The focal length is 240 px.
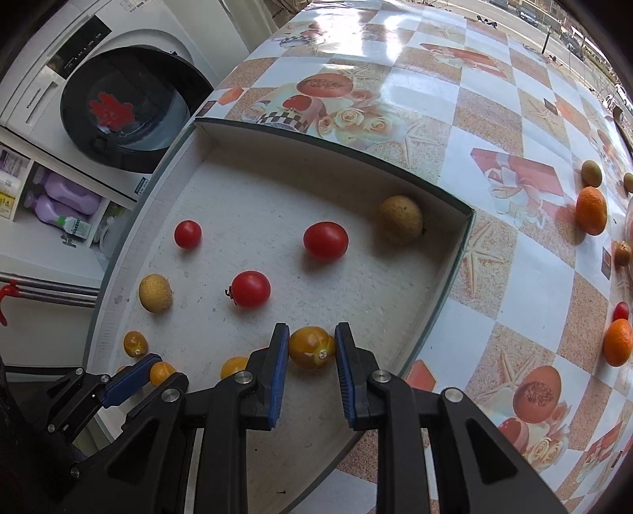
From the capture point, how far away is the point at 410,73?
156mm

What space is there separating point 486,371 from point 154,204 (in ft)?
0.866

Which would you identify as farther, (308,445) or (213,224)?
(213,224)

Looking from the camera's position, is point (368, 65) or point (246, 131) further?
point (368, 65)

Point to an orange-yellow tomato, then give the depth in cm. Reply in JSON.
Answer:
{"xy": [311, 347], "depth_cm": 11.1}

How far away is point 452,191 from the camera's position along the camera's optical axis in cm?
13.2

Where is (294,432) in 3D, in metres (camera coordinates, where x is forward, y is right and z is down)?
(0.123, -0.009, 0.098)

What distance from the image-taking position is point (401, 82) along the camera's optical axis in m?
0.156

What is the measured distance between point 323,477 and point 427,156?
20.1 centimetres

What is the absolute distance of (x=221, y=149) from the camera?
179 millimetres

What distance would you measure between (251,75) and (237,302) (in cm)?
24.9

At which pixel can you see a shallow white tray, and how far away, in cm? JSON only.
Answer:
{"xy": [395, 296], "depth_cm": 12.7}

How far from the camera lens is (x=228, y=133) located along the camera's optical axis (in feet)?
0.513

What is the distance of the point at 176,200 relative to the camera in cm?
18.2

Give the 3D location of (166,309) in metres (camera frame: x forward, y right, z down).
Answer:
(0.160, -0.109, 0.030)

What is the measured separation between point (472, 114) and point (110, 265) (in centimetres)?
32.4

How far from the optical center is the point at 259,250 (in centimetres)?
15.0

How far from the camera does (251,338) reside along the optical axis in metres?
0.140

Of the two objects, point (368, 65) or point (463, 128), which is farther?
point (368, 65)
